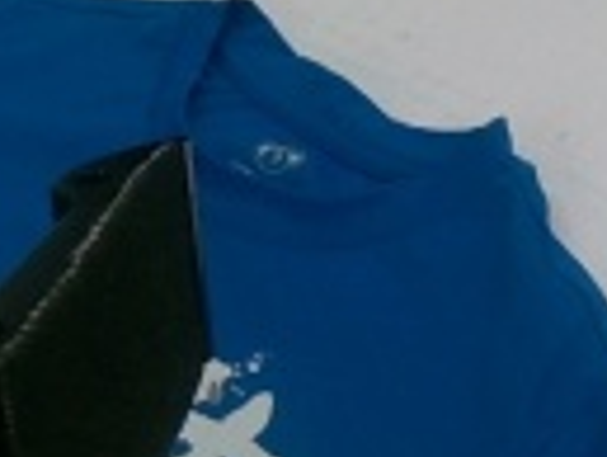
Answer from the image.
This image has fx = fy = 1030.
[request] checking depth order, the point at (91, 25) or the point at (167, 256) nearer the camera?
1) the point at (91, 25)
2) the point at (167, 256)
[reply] 2
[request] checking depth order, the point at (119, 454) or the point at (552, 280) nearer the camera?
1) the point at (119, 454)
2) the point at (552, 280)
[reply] 1
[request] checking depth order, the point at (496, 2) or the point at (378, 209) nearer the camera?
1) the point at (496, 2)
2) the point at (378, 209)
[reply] 2
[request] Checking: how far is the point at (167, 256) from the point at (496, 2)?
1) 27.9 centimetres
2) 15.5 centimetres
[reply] 1
